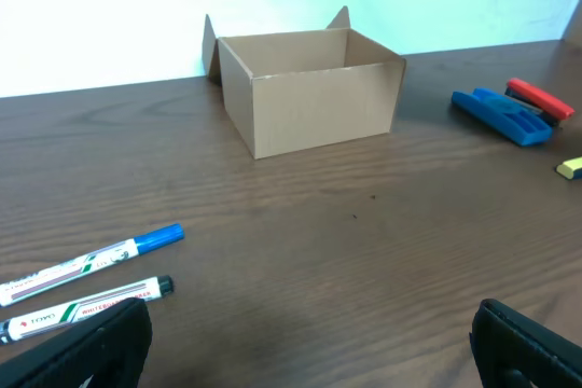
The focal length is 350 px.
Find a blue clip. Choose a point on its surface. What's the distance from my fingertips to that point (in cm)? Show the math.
Where the fingertips would meet: at (305, 318), depth ≈ 9.5 cm
Blue clip: at (492, 107), depth ≈ 49.2 cm
Ahead = object depth - fingertip depth = 49.2 - 9.5 = 39.7 cm
Right of the fingertips ≈ 26.0 cm
Down from the fingertips ≈ -15.8 cm
Total distance = √(ahead² + right² + down²) = √(39.7² + 26.0² + (-15.8)²) = 50.0 cm
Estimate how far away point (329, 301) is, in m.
0.270
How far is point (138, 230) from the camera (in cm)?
31.4
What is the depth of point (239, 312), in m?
0.259
